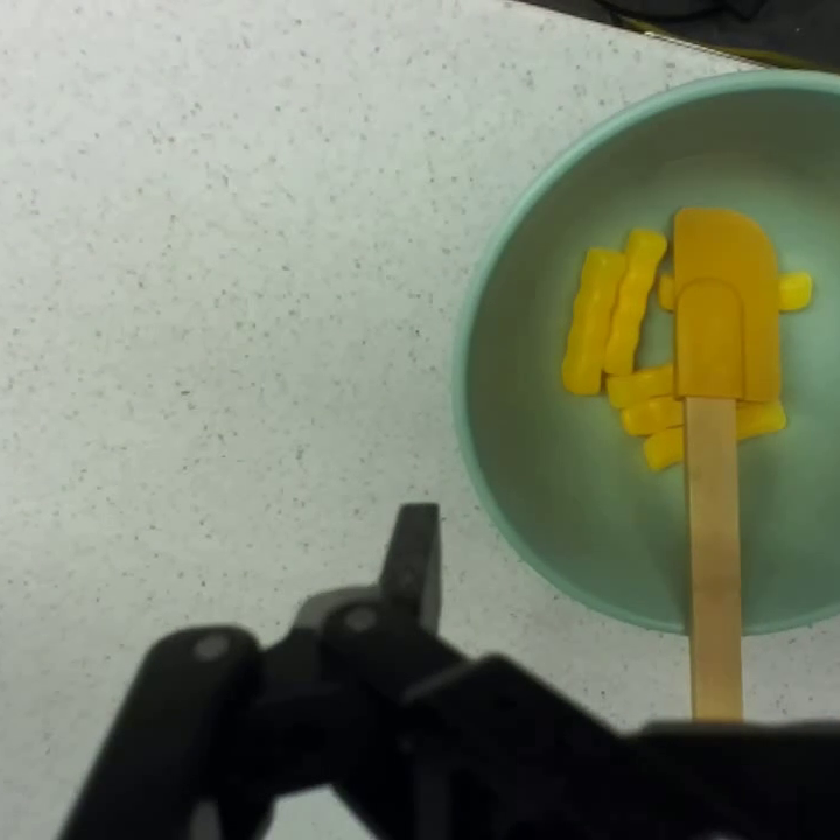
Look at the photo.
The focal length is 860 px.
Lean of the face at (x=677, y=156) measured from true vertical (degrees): 24 deg
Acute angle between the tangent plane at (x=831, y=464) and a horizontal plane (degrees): 66 deg
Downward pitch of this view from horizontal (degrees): 70 deg
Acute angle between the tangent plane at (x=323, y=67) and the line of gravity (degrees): 90 deg
